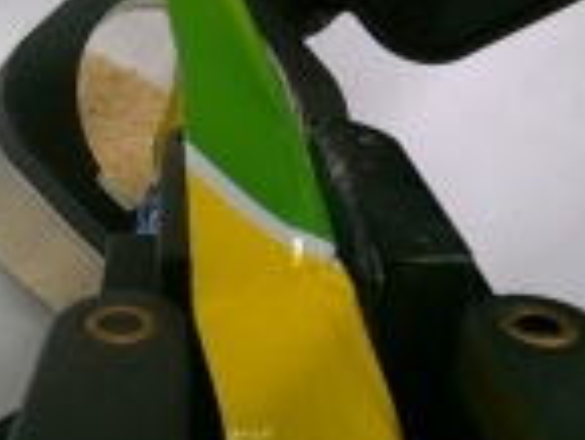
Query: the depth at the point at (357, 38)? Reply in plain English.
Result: Looks like 13.4 inches.
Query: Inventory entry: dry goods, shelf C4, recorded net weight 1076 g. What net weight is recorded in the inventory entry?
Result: The recorded net weight is 1076 g.
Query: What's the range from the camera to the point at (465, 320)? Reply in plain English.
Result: The point at (465, 320) sits about 3.1 inches away.
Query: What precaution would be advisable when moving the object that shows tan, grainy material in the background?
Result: Move it gently to avoid spilling.
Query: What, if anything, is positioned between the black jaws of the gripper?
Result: A glossy green and yellow packet.
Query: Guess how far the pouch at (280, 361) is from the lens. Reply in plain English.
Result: The camera is 3.1 inches from the pouch at (280, 361).
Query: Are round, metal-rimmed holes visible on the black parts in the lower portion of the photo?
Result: Yes, two are visible.
